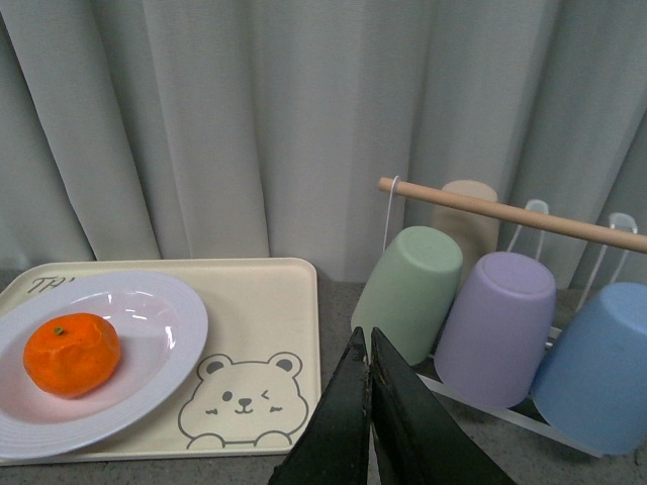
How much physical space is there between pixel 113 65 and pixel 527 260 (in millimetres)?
428

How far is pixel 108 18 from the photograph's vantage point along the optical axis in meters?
0.385

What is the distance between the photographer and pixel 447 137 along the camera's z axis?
450 mm

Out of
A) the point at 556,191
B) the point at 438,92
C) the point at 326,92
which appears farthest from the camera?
the point at 556,191

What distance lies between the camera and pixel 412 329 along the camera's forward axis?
32.0 cm

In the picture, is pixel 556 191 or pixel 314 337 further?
pixel 556 191

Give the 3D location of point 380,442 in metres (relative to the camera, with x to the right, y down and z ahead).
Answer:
(0.012, 0.040, 0.083)

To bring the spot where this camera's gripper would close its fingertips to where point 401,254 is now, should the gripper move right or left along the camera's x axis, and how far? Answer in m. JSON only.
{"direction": "right", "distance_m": 0.051}

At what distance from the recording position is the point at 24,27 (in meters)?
0.353

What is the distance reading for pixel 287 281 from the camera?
529 millimetres

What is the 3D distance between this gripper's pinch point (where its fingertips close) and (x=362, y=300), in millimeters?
254

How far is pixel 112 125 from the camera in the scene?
425 mm

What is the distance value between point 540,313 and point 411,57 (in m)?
0.272

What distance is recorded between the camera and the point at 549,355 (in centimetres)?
30.0

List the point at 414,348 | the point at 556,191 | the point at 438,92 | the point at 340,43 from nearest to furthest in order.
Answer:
the point at 414,348 → the point at 340,43 → the point at 438,92 → the point at 556,191

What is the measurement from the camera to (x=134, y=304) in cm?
47.4

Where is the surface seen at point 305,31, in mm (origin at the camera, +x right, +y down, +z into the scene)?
(-17, -203, 377)

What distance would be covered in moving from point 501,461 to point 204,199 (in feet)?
1.300

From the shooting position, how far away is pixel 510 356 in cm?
28.1

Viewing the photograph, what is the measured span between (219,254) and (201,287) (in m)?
0.050

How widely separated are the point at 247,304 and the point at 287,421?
0.561 ft

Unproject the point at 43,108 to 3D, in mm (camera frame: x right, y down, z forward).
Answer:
(-276, -137, 393)

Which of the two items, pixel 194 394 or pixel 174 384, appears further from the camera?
pixel 194 394

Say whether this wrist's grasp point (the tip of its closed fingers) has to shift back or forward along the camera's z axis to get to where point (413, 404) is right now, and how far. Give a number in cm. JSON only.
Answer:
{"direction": "back", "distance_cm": 2.8}

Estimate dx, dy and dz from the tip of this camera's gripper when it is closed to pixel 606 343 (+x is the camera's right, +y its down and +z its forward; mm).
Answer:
(169, 37, 149)

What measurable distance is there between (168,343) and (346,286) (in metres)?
0.227
